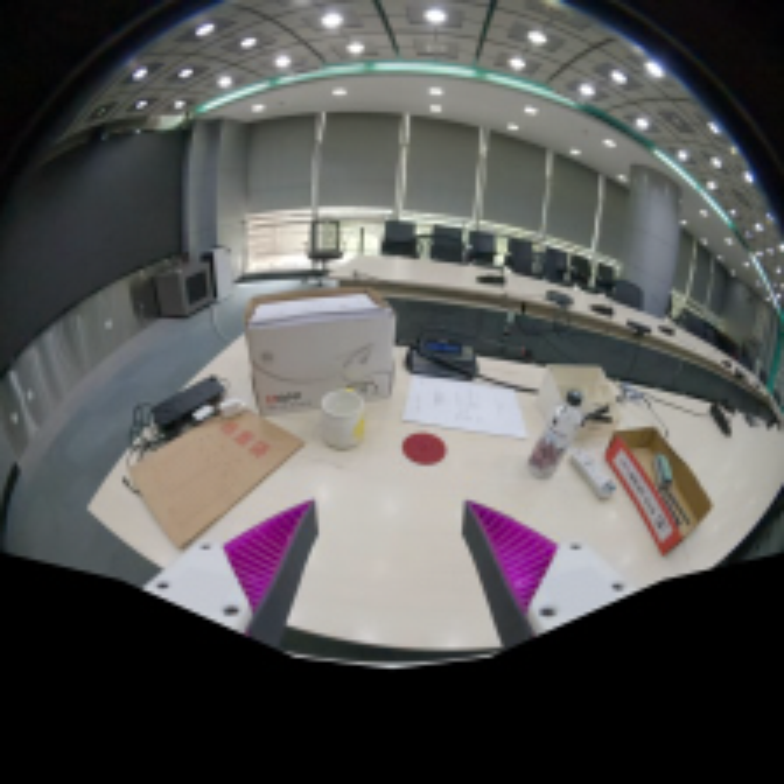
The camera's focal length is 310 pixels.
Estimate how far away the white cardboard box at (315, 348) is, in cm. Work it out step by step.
True span ≈ 30.9 cm
Edges: (249, 357), (395, 339)
Apparent span = sqrt((395 - 249)^2 + (357 - 339)^2) = 147 px
Depth = focal length * true span / apparent span = 310 * 30.9 / 147 = 65.2 cm
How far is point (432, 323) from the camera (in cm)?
229.2
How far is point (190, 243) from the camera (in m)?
3.098
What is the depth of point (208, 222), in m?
3.224
